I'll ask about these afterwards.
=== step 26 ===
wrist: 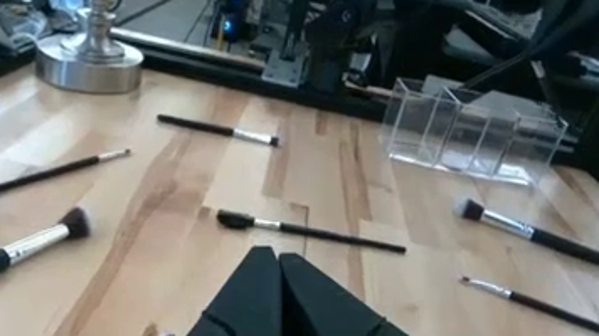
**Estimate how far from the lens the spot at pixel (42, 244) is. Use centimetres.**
29.3 centimetres

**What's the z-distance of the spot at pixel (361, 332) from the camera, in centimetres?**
7.3 centimetres

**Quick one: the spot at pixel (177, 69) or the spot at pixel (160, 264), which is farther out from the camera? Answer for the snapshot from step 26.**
the spot at pixel (177, 69)

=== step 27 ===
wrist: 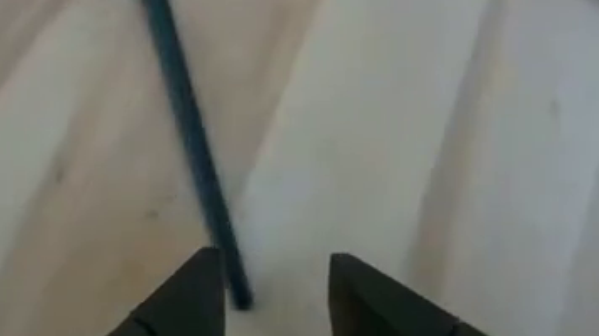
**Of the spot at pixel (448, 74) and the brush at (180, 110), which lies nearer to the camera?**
the brush at (180, 110)

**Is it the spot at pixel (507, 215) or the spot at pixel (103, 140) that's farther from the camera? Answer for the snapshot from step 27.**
the spot at pixel (507, 215)

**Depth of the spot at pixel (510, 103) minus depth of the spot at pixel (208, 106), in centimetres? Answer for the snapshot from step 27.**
2.6 centimetres

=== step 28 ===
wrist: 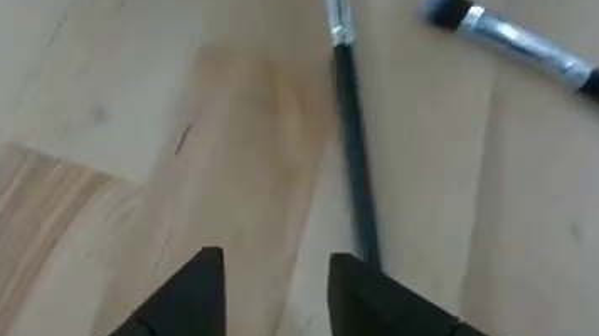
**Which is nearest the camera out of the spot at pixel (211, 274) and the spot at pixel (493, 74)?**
the spot at pixel (211, 274)

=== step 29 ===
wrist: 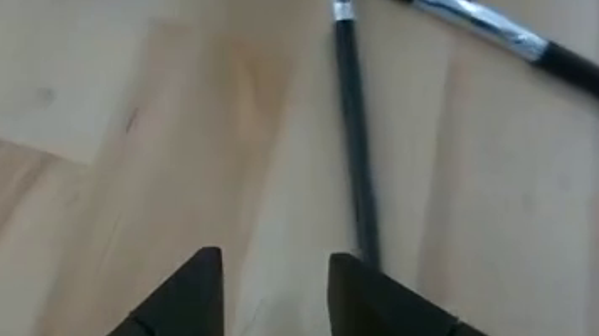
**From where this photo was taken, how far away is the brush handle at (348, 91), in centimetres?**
15.1 centimetres

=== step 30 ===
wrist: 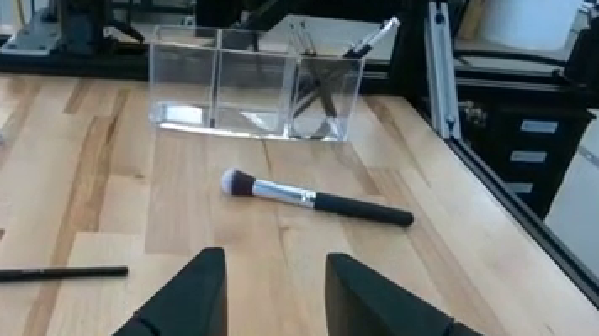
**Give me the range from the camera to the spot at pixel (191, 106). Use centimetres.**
49.4 centimetres

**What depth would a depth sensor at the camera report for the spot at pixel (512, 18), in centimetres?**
436.6 centimetres

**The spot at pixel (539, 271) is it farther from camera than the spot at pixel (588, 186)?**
no

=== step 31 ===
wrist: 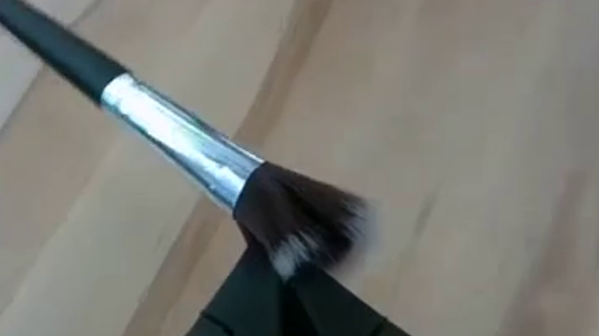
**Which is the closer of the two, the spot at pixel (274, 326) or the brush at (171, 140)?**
the spot at pixel (274, 326)

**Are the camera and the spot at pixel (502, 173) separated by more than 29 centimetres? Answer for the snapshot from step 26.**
yes

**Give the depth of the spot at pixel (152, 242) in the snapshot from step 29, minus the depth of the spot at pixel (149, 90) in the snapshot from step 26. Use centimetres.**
-39.5 centimetres

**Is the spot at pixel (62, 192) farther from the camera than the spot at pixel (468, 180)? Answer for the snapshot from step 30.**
no

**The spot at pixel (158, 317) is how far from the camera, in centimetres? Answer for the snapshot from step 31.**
17.5 centimetres

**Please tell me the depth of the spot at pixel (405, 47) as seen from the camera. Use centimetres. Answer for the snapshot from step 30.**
64.5 centimetres

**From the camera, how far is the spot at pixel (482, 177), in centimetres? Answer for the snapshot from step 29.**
15.4 centimetres

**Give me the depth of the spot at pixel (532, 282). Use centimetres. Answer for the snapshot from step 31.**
17.7 centimetres

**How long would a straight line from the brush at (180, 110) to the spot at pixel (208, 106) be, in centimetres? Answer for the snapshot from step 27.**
0.7 centimetres

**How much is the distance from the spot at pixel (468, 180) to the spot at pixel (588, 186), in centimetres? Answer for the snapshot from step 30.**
235.0 centimetres

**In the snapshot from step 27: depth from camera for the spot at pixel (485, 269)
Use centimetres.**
14.2 centimetres

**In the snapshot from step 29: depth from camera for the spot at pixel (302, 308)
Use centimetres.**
13.0 centimetres

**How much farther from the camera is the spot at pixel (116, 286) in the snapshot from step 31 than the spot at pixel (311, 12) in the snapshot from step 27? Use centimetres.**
4.6 centimetres

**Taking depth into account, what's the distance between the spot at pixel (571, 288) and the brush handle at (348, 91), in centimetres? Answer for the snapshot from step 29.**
7.7 centimetres

